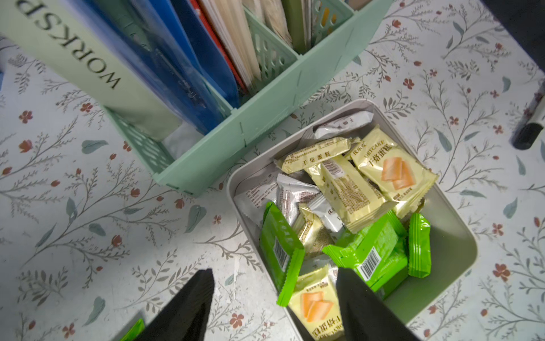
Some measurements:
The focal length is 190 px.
> What's the image-vertical offset of the mint organiser at (x=264, y=118) from the gripper's line in the wrist camera?
(a) 4.0 centimeters up
(b) 4.0 centimeters down
a
> What is the depth gap between the gripper fingertips and the cookies at (x=347, y=191), along the approach direction only?
(a) 19.2 centimeters
(b) 41.8 centimeters
(c) 8.8 centimeters
(d) 90.9 centimeters
c
> Along the gripper's pointing direction, would the mint organiser at (x=264, y=118) lie beyond a 20 centimeters advance?
(a) Yes
(b) No
b
